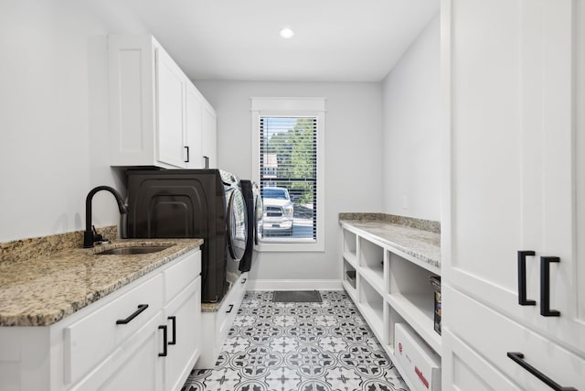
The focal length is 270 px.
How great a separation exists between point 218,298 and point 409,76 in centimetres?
262

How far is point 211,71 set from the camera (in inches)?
125

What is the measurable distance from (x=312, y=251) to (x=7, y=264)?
8.97 ft

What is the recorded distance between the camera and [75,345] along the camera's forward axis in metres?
0.72

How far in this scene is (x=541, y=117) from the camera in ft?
2.11

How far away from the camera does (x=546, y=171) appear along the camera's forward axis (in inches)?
25.0

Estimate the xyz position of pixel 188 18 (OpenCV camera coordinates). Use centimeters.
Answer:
(-84, -143, 223)

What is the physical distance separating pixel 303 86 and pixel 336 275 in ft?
7.88

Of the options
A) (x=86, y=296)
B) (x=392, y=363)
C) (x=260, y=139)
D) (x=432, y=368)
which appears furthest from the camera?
(x=260, y=139)

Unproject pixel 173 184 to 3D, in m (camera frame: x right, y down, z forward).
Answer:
(-0.80, -0.07, 1.83)

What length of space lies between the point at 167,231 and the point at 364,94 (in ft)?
9.25

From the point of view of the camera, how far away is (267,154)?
3453 mm

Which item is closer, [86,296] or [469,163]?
[86,296]

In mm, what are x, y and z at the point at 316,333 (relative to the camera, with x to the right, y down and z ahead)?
(203, 1155, 2297)

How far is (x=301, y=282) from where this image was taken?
11.2 feet

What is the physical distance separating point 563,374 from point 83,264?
1.58 meters

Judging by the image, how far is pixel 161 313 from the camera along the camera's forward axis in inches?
48.8

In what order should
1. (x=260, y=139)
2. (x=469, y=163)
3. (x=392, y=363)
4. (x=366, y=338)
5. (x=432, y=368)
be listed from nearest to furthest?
(x=469, y=163) < (x=432, y=368) < (x=392, y=363) < (x=366, y=338) < (x=260, y=139)

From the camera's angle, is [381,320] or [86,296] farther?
[381,320]

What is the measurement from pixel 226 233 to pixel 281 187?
167 cm

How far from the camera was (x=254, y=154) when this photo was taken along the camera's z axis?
3402 mm

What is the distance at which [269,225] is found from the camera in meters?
3.46

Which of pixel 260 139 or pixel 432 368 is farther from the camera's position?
pixel 260 139
